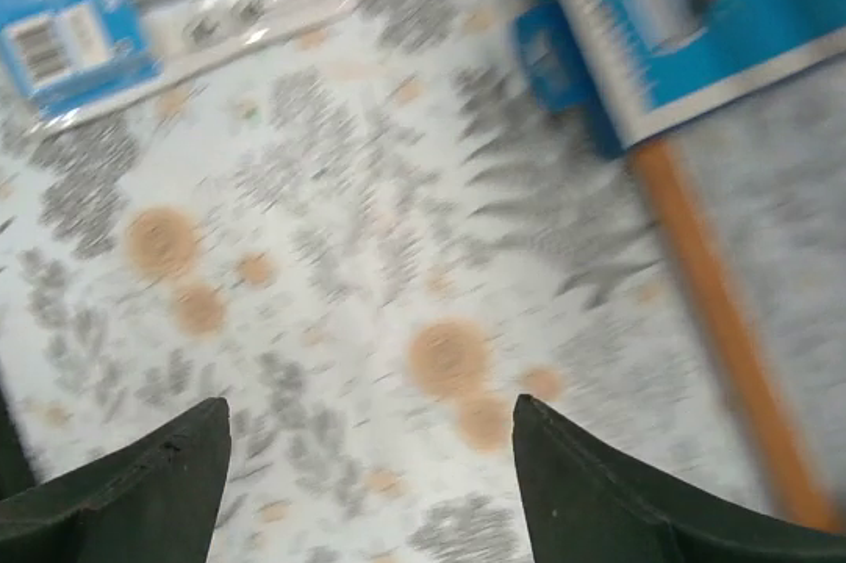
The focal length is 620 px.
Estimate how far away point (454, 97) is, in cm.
34.7
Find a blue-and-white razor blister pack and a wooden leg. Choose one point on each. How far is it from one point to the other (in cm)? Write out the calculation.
Blue-and-white razor blister pack: at (97, 30), depth ≈ 31.2 cm
Wooden leg: at (674, 197), depth ≈ 32.7 cm
Difference across the image ≈ 31.4 cm
Depth difference = 32.7 - 31.2 = 1.5 cm
Total distance = √(difference across the image² + depth difference²) = √(31.4² + 1.5²) = 31.4 cm
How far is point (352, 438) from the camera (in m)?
0.344
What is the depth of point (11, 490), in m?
0.338
